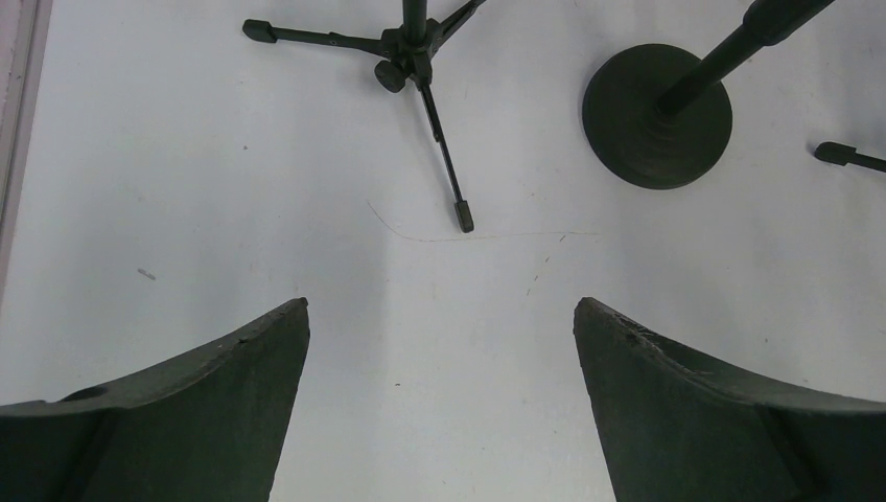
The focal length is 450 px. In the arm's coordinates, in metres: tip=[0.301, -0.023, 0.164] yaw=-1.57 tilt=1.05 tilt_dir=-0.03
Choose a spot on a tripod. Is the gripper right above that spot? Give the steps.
Tripod: at (407, 46)
Spot straight below the gripper: (430, 322)
Gap right in the image ≈ -0.016 m
Gap up in the image ≈ 0.171 m
Image right, in the arm's axes = (cos(yaw), sin(yaw)) = (cos(-1.57), sin(-1.57)) = (0.001, -1.000)
Image up, in the arm's axes = (-sin(yaw), cos(yaw)) = (1.000, 0.001)
Move = gap right × image right + gap up × image up = -0.016 × (0.001, -1.000) + 0.171 × (1.000, 0.001) = (0.171, 0.016) m
New position = tip + move = (0.301, -0.023) + (0.171, 0.016) = (0.472, -0.007) m
Length of the move = √(0.171² + 0.016²) = 0.172 m
Lined up (within 0.02 m)? 0.172 ≥ 0.02, so no
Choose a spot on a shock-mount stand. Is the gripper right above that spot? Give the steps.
Shock-mount stand: at (656, 109)
Spot straight below the gripper: (430, 322)
Gap right in the image ≈ 0.160 m
Gap up in the image ≈ 0.148 m
Image right, in the arm's axes = (cos(yaw), sin(yaw)) = (cos(-1.57), sin(-1.57)) = (0.001, -1.000)
Image up, in the arm's axes = (-sin(yaw), cos(yaw)) = (1.000, 0.001)
Move = gap right × image right + gap up × image up = 0.160 × (0.001, -1.000) + 0.148 × (1.000, 0.001) = (0.148, -0.160) m
New position = tip + move = (0.301, -0.023) + (0.148, -0.160) = (0.449, -0.183) m
Length of the move = √(0.148² + (-0.160)²) = 0.218 m
Lined up (within 0.02 m)? 0.218 ≥ 0.02, so no
